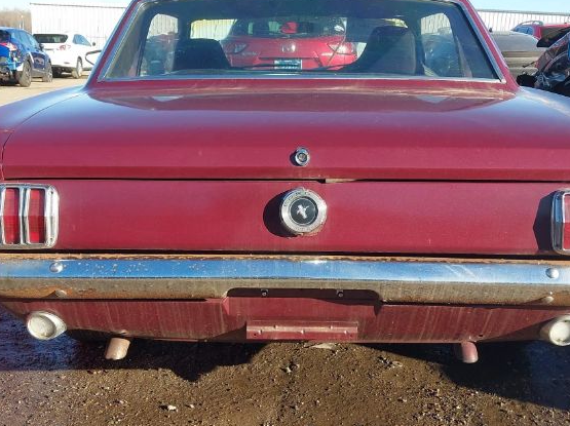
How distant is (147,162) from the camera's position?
1986mm

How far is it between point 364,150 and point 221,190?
1.43 ft

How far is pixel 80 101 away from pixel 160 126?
63cm

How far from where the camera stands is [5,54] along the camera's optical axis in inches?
666

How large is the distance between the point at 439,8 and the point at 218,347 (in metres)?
1.88

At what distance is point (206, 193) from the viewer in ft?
6.56

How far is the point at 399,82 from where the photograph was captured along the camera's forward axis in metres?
2.74

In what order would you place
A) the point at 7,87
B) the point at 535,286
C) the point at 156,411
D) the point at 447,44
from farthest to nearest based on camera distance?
the point at 7,87 → the point at 447,44 → the point at 156,411 → the point at 535,286

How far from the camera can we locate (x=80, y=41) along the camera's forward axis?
2400 centimetres

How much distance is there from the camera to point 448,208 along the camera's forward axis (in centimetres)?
199

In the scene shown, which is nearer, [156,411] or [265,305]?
[265,305]

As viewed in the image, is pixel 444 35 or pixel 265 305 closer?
pixel 265 305

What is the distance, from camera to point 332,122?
211cm

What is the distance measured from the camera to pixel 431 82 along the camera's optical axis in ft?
9.11

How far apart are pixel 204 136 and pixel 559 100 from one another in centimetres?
153

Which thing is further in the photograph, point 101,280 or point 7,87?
point 7,87

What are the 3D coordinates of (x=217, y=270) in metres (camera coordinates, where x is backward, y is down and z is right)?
(-1.99, 0.17, -0.20)

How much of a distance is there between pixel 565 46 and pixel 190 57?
510 centimetres

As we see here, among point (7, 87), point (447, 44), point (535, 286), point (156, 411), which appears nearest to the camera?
point (535, 286)

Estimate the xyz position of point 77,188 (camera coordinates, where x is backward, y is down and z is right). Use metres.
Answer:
(-2.01, -0.07, -0.62)

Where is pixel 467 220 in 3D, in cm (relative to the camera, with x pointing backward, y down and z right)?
(-199, 2, 54)

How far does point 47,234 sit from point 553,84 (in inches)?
245

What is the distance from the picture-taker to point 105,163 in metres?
1.99
